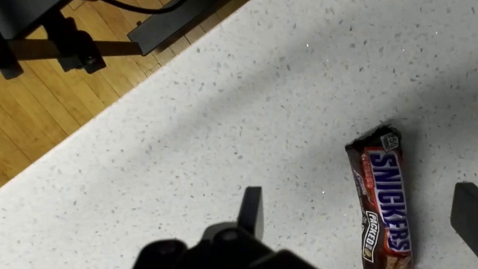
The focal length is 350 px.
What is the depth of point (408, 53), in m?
0.223
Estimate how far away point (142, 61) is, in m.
1.097
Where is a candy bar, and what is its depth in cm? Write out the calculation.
Location: (385, 202)
Edges: (359, 203), (406, 198)
Apparent span = √((406 - 359)² + (203 - 198)²) = 47 px
Actual span ≈ 3.2 cm
Distance = focal length · actual span / apparent span = 350 · 3.2 / 47 = 23.8 cm
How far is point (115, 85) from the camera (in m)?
1.125
